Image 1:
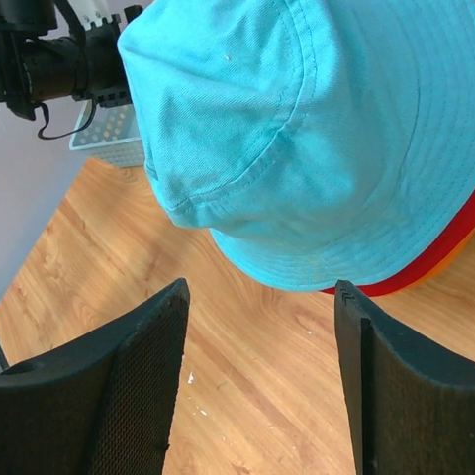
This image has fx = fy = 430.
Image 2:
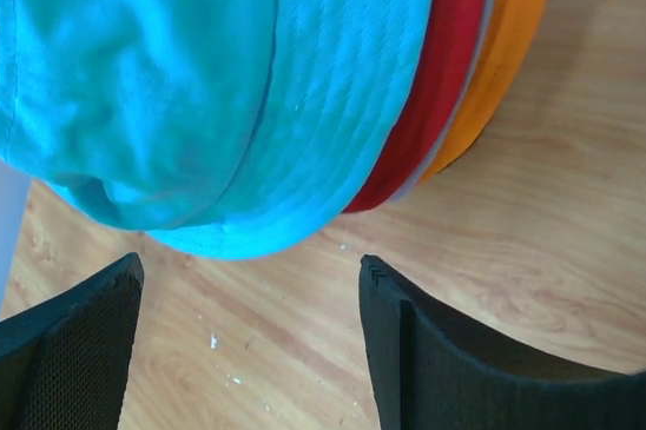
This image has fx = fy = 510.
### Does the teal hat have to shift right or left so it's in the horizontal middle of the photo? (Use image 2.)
Right

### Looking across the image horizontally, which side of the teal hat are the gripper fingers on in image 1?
Left

